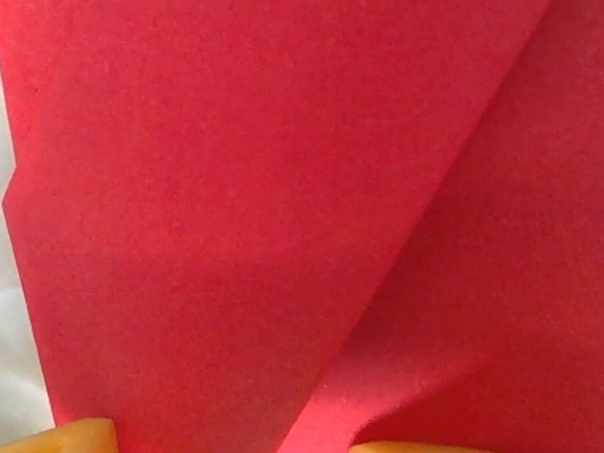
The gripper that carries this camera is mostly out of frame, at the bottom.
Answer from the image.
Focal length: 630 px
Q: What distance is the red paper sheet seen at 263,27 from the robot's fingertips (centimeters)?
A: Something like 6.2 centimeters.
